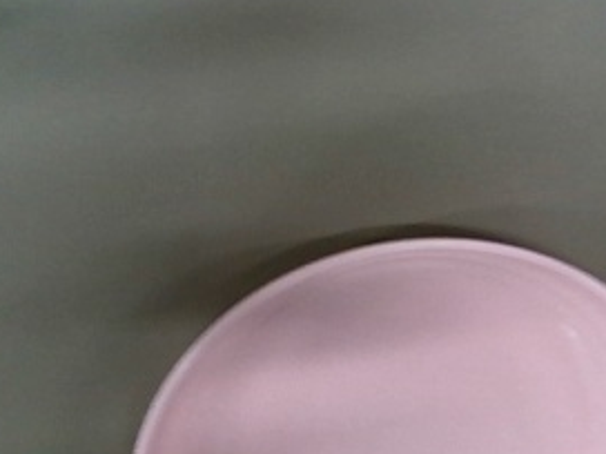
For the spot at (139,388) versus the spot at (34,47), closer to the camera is the spot at (34,47).
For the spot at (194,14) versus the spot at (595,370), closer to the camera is the spot at (194,14).
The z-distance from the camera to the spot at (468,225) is 11.5 inches.
